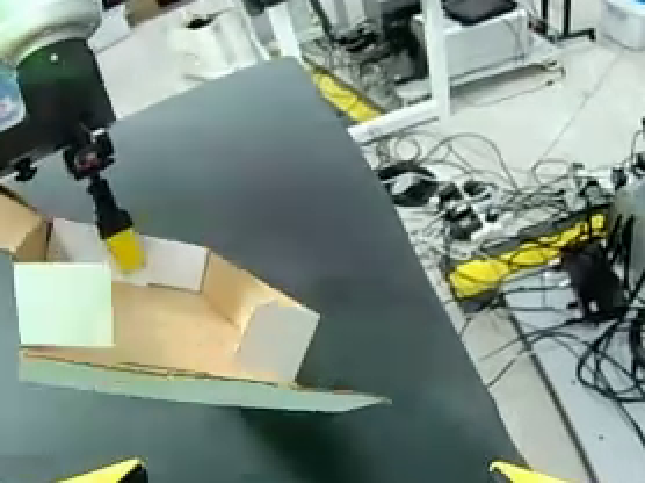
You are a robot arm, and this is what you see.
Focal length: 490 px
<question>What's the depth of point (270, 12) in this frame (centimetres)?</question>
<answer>133.5 cm.</answer>
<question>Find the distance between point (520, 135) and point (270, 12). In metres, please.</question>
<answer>0.983 m.</answer>
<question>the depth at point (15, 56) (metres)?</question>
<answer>0.295 m.</answer>
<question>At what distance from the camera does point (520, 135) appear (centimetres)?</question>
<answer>168.1 cm.</answer>
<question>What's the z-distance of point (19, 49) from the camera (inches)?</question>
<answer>11.5 in.</answer>
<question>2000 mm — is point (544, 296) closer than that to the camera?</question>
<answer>Yes.</answer>
